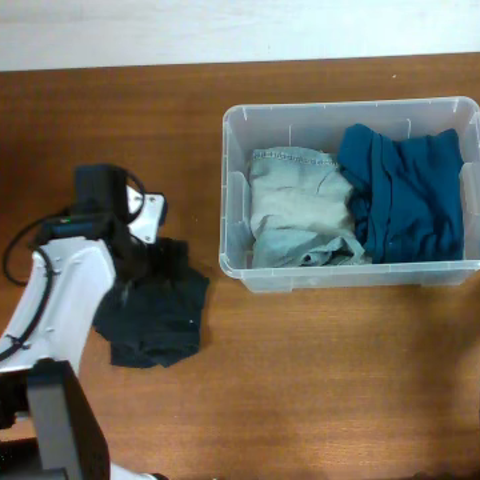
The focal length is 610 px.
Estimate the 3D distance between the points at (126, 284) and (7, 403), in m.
0.332
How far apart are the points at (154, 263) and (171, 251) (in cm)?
2.7
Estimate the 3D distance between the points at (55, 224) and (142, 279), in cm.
17.9
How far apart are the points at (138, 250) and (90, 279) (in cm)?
17.2
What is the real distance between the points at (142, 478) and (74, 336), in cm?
22.5
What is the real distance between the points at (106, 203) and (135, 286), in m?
0.147
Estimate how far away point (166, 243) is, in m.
0.797
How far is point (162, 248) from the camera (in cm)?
79.6
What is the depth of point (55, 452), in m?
0.436
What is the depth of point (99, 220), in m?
0.621
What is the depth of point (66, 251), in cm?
57.8
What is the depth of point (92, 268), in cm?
57.2
